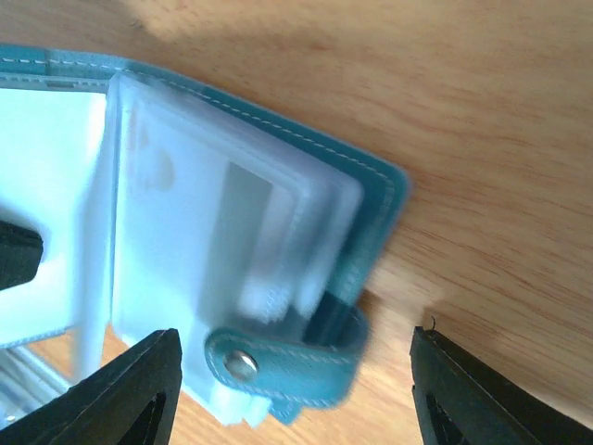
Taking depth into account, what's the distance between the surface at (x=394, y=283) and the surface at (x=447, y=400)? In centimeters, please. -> Straight line: 2.9 cm.
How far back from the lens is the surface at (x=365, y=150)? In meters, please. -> I'd estimate 0.086 m.
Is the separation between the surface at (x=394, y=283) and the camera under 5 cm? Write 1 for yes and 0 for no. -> 0
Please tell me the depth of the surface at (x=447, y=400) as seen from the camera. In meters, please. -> That's 0.081 m.
